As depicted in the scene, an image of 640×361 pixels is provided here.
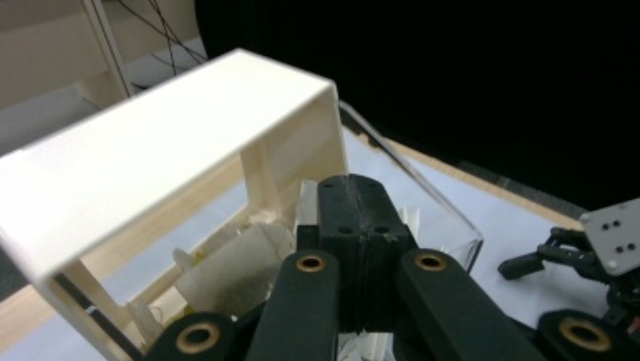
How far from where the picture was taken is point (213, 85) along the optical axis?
16.8cm

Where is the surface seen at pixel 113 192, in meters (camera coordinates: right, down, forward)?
(-0.067, 0.004, 0.117)

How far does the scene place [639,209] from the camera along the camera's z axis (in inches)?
10.19

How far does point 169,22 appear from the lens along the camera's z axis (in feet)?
4.870

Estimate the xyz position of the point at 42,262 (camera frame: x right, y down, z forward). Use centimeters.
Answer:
(-7.6, 2.2, 9.7)

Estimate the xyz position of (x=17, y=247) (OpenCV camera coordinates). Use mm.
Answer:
(-86, 19, 101)

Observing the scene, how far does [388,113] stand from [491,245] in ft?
2.579

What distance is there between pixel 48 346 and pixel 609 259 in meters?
0.467

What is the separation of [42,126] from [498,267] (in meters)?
1.994

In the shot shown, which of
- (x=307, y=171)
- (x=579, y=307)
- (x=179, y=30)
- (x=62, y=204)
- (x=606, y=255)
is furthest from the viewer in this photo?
(x=179, y=30)

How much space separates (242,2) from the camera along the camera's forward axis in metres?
1.229

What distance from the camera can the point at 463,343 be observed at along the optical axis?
0.168ft

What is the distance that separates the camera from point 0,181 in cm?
12.1

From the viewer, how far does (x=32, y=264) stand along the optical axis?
9.6cm

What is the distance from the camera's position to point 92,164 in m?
0.127

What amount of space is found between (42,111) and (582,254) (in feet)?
7.173

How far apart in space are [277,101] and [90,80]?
1.841 meters

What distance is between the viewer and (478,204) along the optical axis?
0.456 meters

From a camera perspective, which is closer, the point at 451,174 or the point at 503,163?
the point at 451,174

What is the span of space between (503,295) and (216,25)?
131.2 centimetres

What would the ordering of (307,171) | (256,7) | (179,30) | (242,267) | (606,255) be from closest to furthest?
(242,267) < (307,171) < (606,255) < (256,7) < (179,30)

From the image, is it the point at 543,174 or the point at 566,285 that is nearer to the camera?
the point at 566,285
